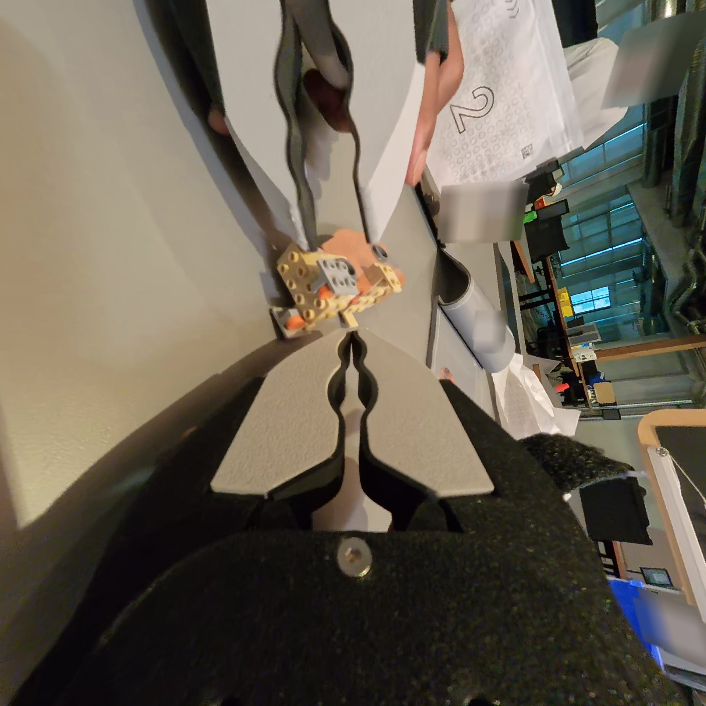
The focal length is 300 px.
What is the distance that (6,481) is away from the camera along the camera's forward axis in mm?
68

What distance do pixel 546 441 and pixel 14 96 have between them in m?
0.20

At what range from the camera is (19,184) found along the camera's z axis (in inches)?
3.13

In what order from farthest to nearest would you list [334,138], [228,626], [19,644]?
[334,138], [19,644], [228,626]

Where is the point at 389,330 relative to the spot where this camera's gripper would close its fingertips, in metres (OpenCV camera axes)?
(0.026, -0.007, 0.072)

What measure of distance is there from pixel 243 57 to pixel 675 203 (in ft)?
25.19

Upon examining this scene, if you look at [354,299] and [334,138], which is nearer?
[354,299]

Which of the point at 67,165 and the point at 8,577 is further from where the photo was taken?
the point at 67,165

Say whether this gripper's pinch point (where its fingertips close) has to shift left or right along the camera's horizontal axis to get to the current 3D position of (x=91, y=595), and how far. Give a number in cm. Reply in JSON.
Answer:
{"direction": "left", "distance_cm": 4.3}

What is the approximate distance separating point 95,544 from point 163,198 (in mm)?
111

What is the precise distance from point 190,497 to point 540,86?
42.1 centimetres

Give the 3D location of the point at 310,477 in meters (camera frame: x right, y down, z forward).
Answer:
(-0.010, 0.028, 0.067)

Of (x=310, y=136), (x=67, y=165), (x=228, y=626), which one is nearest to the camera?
(x=228, y=626)

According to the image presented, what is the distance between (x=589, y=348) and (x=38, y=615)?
15.749 feet

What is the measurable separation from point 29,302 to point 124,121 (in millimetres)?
73

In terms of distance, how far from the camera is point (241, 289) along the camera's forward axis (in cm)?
12.7

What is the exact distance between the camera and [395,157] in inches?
4.18

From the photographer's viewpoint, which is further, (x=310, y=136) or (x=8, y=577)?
(x=310, y=136)

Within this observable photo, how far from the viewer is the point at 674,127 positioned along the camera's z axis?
15.877ft

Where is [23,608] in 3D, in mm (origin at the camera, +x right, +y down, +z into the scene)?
(-73, 57, 66)

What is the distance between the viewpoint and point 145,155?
0.11 metres

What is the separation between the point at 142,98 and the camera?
0.11 meters

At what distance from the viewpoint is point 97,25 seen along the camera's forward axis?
103 mm

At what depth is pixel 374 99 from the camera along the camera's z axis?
100mm

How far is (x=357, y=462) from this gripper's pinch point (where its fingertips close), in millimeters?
71

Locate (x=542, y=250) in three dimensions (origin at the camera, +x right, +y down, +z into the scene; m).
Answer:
(2.049, -1.105, 3.208)

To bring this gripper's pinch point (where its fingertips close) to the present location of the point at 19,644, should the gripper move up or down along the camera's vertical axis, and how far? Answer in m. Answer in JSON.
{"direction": "down", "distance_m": 0.073}
